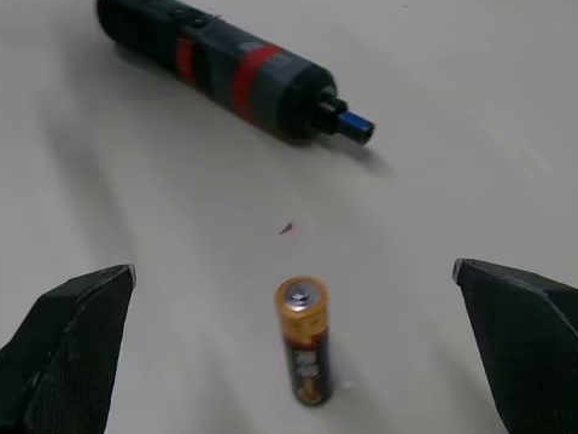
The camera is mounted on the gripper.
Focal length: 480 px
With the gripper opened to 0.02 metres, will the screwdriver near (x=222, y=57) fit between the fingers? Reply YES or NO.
NO
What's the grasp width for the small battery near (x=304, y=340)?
1.2 centimetres
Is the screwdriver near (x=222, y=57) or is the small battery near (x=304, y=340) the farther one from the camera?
the screwdriver
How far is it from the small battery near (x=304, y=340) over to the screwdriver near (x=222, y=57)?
14.8 centimetres
